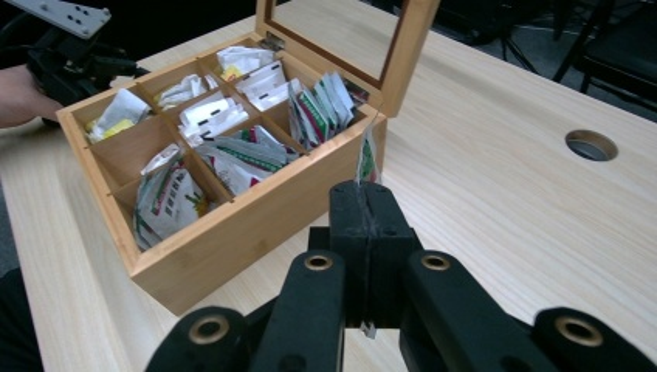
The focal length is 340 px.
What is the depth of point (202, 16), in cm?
69.8
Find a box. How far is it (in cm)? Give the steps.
Pixel: (178, 270)
Endpoints: (106, 220), (422, 45)
Size in pixels = √((422 − 106)² + (220 − 45)²) = 361 px
Physical size ≈ 27.2 cm
Depth = focal length × physical size / size in pixels = 340 × 27.2 / 361 = 25.6 cm
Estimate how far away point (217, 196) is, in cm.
27.0
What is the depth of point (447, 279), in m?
0.065
